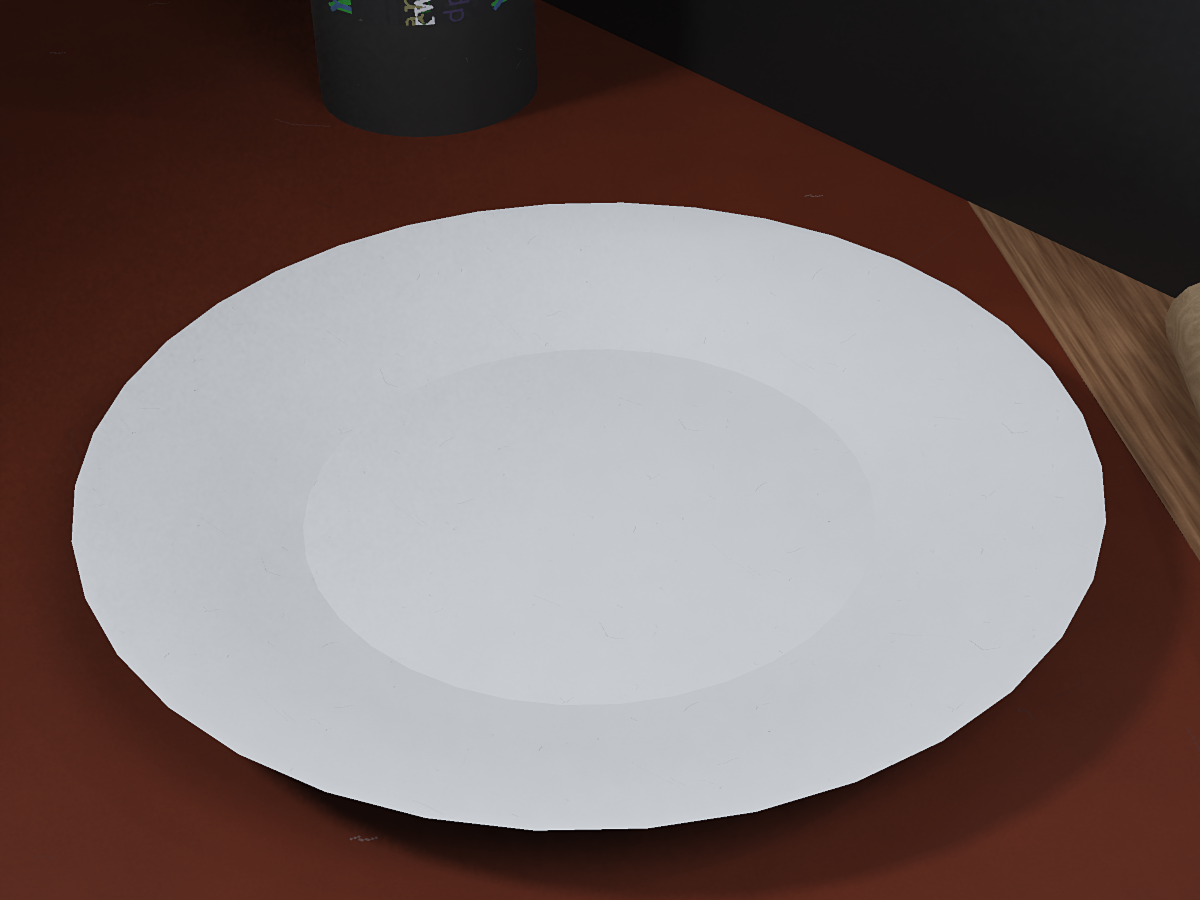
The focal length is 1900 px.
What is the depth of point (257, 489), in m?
0.470
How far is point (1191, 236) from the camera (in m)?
0.535
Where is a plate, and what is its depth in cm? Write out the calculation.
Location: (588, 516)
Edge pixels: (73, 516), (1105, 516)
Apparent size = 1105 - 73 = 1032 px
Real size ≈ 23.8 cm
Depth = focal length · real size / apparent size = 1900 · 23.8 / 1032 = 43.8 cm
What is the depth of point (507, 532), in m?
0.461
